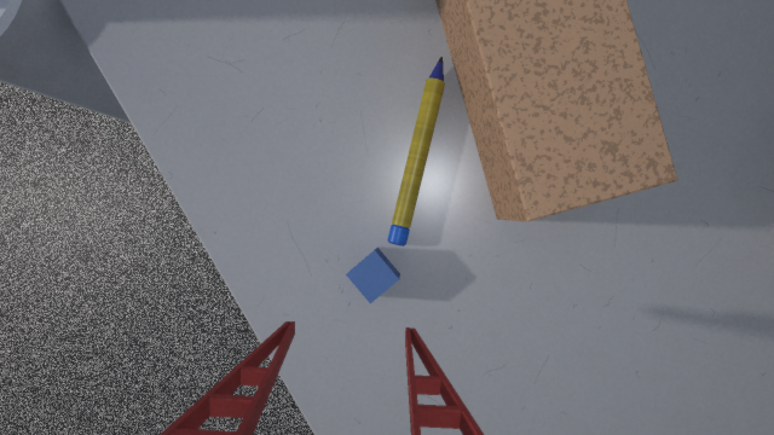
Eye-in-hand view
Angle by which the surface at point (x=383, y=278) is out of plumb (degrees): 90 degrees
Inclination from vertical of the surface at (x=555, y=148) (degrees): 90 degrees
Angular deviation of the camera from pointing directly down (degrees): 3 degrees
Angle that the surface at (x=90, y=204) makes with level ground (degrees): 0 degrees
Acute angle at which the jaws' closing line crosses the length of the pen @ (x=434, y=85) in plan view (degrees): 79 degrees
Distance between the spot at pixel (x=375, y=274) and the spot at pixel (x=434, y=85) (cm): 10 cm
